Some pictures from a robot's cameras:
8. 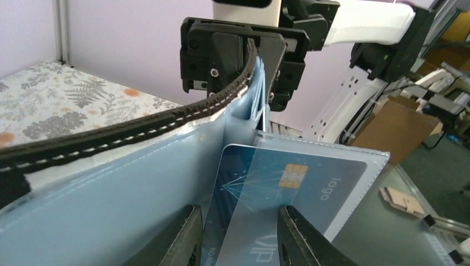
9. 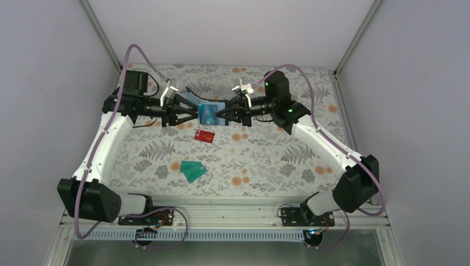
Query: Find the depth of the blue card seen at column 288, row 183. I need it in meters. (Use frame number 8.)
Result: 0.090 m
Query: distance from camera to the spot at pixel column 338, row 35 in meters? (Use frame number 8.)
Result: 0.310 m
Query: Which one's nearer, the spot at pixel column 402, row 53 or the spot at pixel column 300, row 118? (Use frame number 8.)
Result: the spot at pixel column 402, row 53
